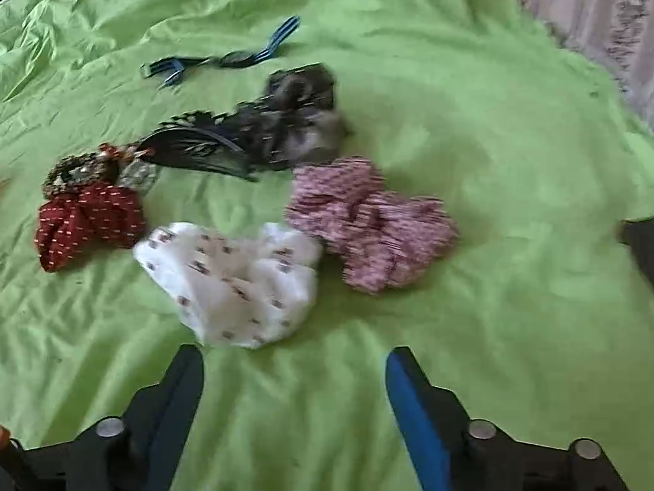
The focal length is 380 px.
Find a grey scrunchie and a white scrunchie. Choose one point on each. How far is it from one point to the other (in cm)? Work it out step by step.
Grey scrunchie: pixel (301, 116), depth: about 26.8 cm
White scrunchie: pixel (238, 285), depth: about 18.1 cm
Gap in the image plane: about 11.9 cm
Depth gap = 26.8 - 18.1 = 8.7 cm
Distance = sqrt(gap in the image plane^2 + depth gap^2) = sqrt(11.9^2 + 8.7^2) = 14.7 cm
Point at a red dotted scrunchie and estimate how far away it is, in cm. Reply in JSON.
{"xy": [89, 222], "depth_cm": 24.3}
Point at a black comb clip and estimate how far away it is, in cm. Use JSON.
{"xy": [201, 147], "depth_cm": 29.7}
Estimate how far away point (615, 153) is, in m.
0.260
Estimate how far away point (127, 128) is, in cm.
36.1
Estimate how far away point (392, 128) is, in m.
0.307
